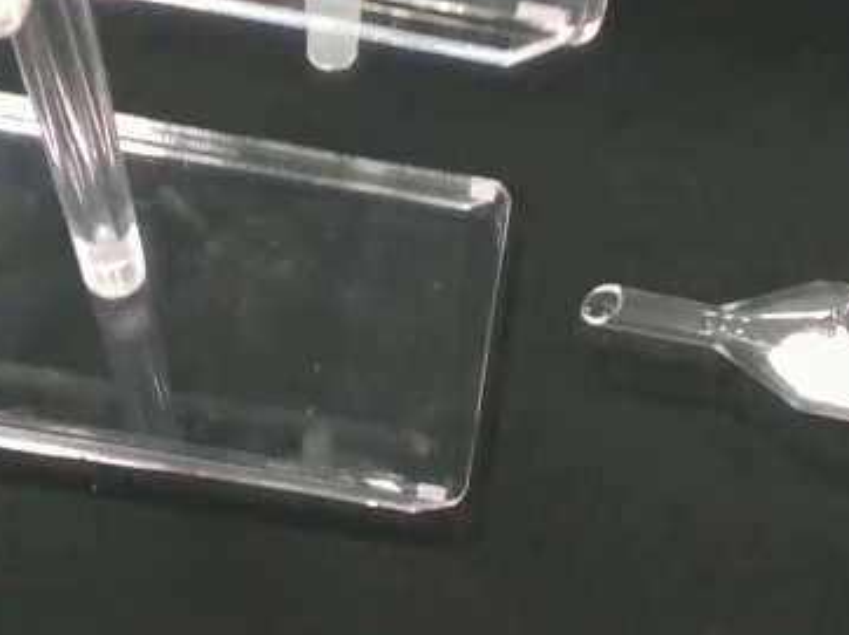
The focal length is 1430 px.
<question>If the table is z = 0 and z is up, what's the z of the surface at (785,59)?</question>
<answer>0.0 cm</answer>
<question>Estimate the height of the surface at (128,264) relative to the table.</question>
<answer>1.6 cm</answer>
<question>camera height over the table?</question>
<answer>34.3 cm</answer>
